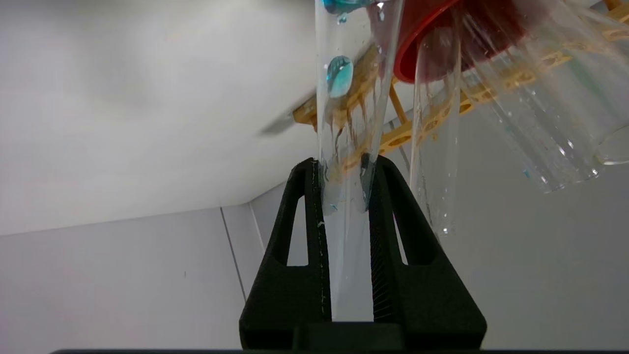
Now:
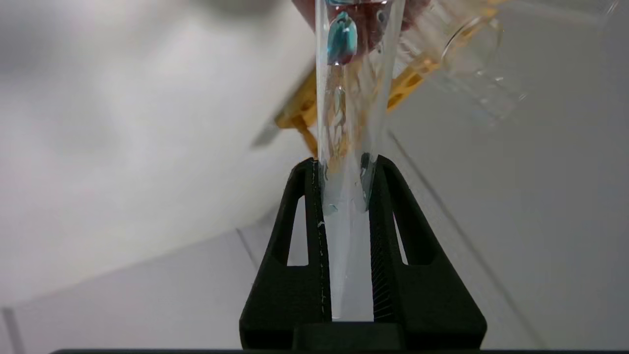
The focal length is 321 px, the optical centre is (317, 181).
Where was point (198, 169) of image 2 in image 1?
[201, 145]
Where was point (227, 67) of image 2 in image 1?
[261, 51]
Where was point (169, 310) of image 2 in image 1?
[137, 278]
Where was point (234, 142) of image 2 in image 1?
[245, 126]
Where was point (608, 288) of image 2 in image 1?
out of view
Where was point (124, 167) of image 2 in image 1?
[123, 130]
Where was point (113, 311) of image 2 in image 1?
[78, 268]
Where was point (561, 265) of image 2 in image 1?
[542, 323]
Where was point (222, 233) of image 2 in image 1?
[207, 208]
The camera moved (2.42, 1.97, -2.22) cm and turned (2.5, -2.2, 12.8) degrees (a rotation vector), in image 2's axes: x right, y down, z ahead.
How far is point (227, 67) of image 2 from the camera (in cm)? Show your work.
Same point in image 1: (261, 51)
Lens distortion: small
Corrected for the turn = (261, 51) rotated by (-2.5, 2.2, -12.8) degrees = (249, 82)
Shift in x = 249 − 227 = 22 px
Pixels from centre = 249 − 317 = -68 px
Depth = (focal length × move right − pixels from centre × move ahead) ÷ shift = (321 × 2.42 − (-68) × (-2.22)) ÷ 22 = (776.82 − 150.96) ÷ 22 = 625.86 ÷ 22 = 28.4 cm
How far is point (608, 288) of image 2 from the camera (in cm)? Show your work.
Same point in image 1: out of view, so can't triangulate
Depth ≈ 39.0 cm
